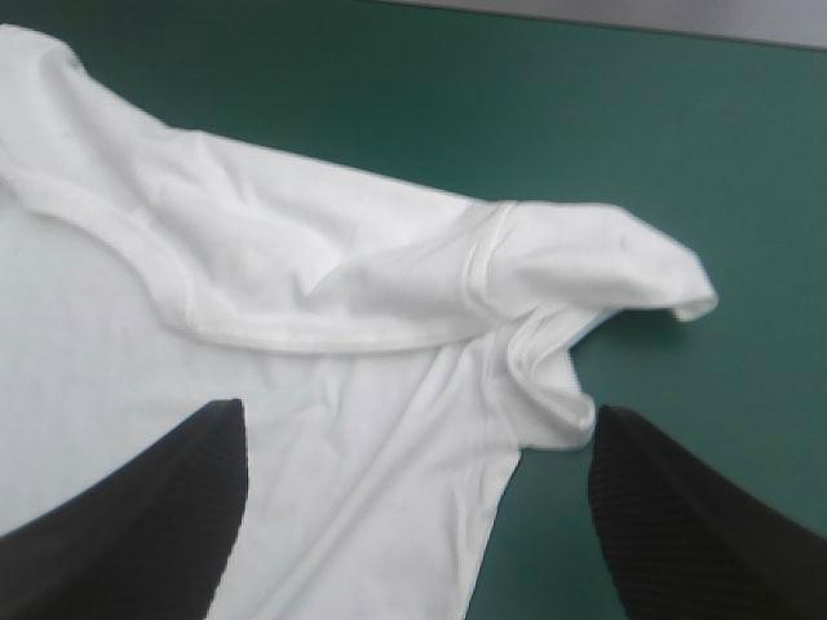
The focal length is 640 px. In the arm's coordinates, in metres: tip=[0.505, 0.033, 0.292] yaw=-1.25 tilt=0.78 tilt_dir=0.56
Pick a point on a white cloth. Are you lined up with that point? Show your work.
White cloth: at (392, 323)
Spot straight below the gripper: (509, 506)
Gap right in the image ≈ -0.062 m
Gap up in the image ≈ 0.098 m
Image right, in the arm's axes = (cos(yaw), sin(yaw)) = (cos(-1.25), sin(-1.25)) = (0.315, -0.949)
Image up, in the arm's axes = (-sin(yaw), cos(yaw)) = (0.949, 0.315)
Move = gap right × image right + gap up × image up = -0.062 × (0.315, -0.949) + 0.098 × (0.949, 0.315) = (0.073, 0.090) m
Target = tip + move = (0.505, 0.033) + (0.073, 0.090) = (0.578, 0.123) m
Distance to move = √(0.073² + 0.090²) = 0.116 m
Lined up (within 0.02 m)? 0.116 ≥ 0.02, so no
